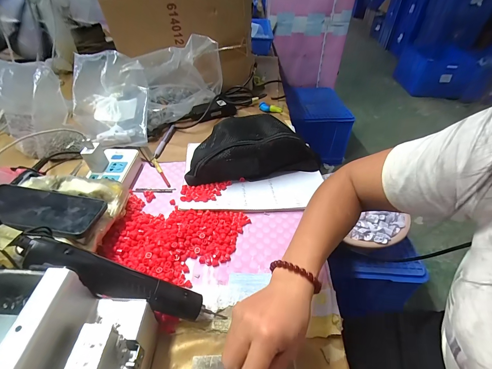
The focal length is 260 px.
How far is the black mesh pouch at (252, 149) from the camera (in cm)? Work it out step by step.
Opposite edges: (184, 175), (319, 161)
Physical size ≈ 28.8 cm
Apparent size = √((319 − 184)² + (175 − 161)²) = 136 px
Distance = focal length × physical size / apparent size = 260 × 28.8 / 136 = 55.1 cm
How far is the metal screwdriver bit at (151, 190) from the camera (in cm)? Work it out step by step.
Opposite edges: (132, 190), (174, 190)
Physical size ≈ 8.4 cm
Apparent size = 174 − 132 = 42 px
Distance = focal length × physical size / apparent size = 260 × 8.4 / 42 = 52.0 cm
